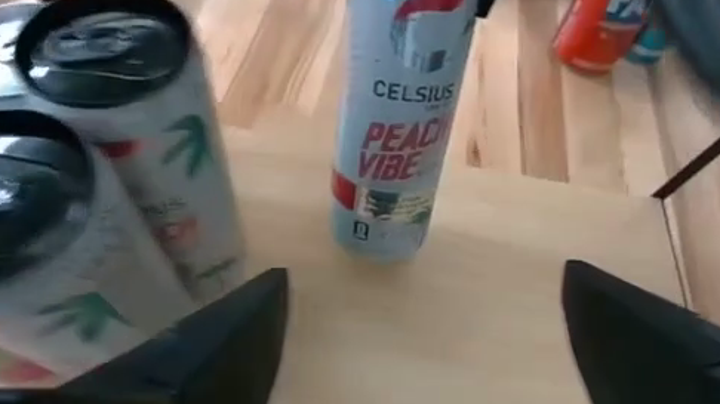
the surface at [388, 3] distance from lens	18.4 cm
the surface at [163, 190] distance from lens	17.8 cm
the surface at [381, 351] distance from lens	26.4 cm
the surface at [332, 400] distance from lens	24.9 cm
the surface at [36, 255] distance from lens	11.7 cm
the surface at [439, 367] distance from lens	26.2 cm
